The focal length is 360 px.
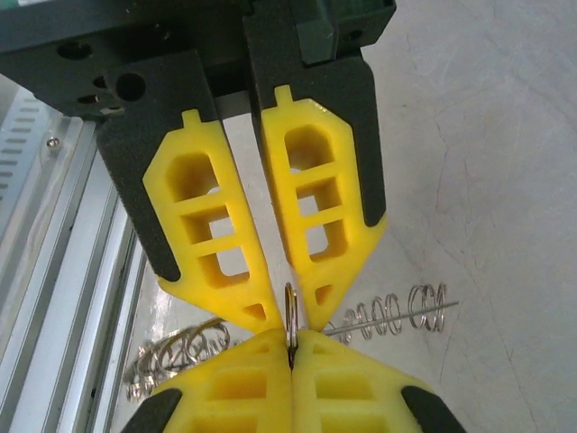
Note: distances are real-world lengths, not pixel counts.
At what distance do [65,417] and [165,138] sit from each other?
226 mm

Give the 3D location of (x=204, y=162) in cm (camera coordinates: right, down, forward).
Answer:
(-1.9, -1.3, 8.4)

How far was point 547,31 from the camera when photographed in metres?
0.358

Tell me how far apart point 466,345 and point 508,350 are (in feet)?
0.090

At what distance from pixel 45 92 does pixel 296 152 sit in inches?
2.39

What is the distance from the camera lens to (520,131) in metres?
0.307

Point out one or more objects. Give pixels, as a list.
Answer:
- keyring [290,311]

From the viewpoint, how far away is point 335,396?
0.072 metres

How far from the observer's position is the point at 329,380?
0.071 m

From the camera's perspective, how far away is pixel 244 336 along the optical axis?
237mm

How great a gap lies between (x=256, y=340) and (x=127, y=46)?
7.2 centimetres

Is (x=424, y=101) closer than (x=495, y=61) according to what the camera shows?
Yes

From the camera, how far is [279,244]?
264 millimetres

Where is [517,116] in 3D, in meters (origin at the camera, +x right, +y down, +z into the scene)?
(0.208, -0.090, 0.314)

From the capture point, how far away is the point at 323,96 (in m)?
0.081

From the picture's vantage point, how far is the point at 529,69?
337 mm

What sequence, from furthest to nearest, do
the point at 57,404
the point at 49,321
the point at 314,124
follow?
the point at 49,321
the point at 57,404
the point at 314,124

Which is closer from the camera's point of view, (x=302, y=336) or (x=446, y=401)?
(x=302, y=336)
